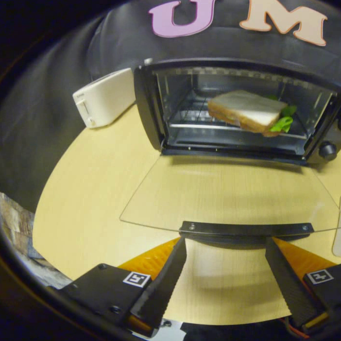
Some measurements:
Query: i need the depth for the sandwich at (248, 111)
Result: 18.9 cm
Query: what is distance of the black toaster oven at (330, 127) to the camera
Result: 13.3 cm
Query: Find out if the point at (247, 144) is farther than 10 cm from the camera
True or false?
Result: true
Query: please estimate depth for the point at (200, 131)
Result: 27.3 cm
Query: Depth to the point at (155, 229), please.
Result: 21.4 cm
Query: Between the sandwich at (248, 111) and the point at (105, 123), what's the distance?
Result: 40.9 cm
